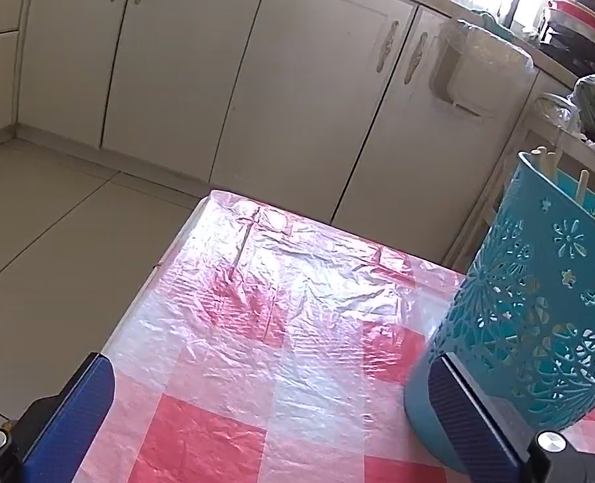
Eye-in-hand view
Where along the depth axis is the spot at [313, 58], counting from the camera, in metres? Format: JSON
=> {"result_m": 0.921}
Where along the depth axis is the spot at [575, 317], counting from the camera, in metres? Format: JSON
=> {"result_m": 0.133}
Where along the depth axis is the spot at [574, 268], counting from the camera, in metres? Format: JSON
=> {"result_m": 0.131}
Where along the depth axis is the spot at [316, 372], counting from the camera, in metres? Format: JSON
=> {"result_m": 0.226}
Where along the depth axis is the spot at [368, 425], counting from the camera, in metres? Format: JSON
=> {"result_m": 0.206}
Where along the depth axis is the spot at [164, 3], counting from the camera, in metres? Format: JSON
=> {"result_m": 0.866}
